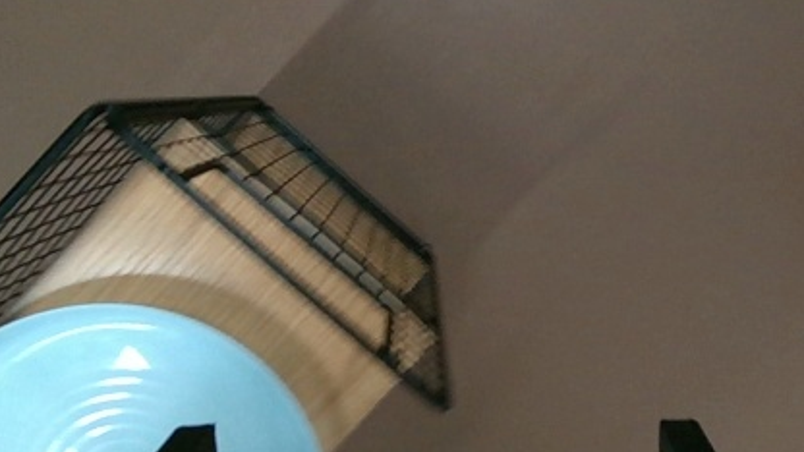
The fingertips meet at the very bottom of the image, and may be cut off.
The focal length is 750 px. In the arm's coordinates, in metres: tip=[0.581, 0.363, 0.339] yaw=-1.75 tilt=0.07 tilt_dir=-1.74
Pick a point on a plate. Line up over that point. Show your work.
Plate: at (22, 439)
Where the gripper would land: (433, 192)
Error right in the picture ~ -0.181 m
Error up in the picture ~ -0.078 m
Picture right, in the arm's axes = (cos(yaw), sin(yaw)) = (cos(-1.75), sin(-1.75)) = (-0.178, -0.984)
Picture up, in the arm's axes = (-sin(yaw), cos(yaw)) = (0.984, -0.178)
Move = error right * picture right + error up * picture up = -0.181 * (-0.178, -0.984) + (-0.078) * (0.984, -0.178) = (-0.045, 0.192) m
Goal = tip + move = (0.581, 0.363) + (-0.045, 0.192) = (0.536, 0.555) m
Distance to move = sqrt((-0.045)**2 + 0.192**2) = 0.197 m
Lined up before moving (within 0.02 m)? 0.197 >= 0.02, so no
